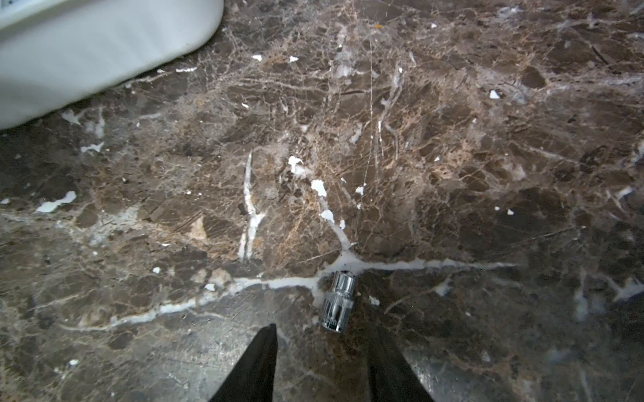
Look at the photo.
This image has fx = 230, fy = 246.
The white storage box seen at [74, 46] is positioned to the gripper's left.
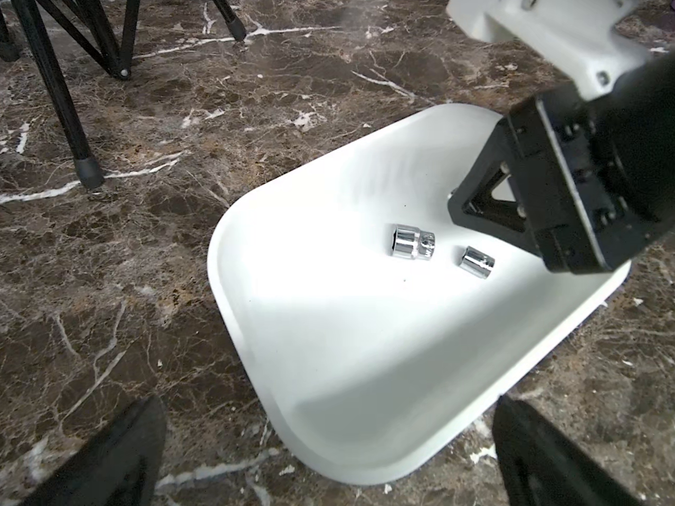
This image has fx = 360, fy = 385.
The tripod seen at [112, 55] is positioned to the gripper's left.
